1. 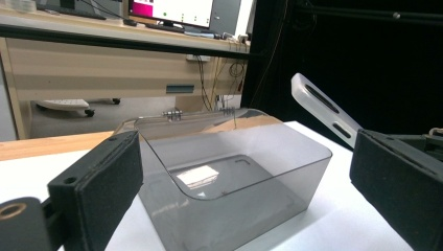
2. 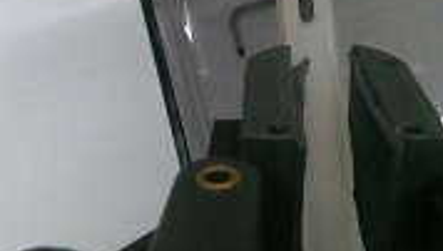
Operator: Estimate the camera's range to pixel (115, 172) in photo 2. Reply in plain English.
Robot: I'd say 7.1in.
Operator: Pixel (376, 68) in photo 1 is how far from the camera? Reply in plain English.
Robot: Maybe 43.9in.
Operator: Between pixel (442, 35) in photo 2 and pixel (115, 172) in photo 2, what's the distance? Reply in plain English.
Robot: It comes to 4.8in.
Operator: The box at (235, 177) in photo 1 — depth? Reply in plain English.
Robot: 15.2in.
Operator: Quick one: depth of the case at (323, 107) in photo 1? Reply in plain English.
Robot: About 6.2in.
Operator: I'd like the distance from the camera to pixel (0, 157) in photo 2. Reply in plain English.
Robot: It's 7.3in away.
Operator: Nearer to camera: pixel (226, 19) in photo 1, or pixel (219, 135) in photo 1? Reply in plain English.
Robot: Pixel (219, 135) in photo 1 is closer to the camera.
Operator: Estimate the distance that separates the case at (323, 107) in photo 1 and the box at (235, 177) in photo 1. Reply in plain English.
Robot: Close to 10.0in.
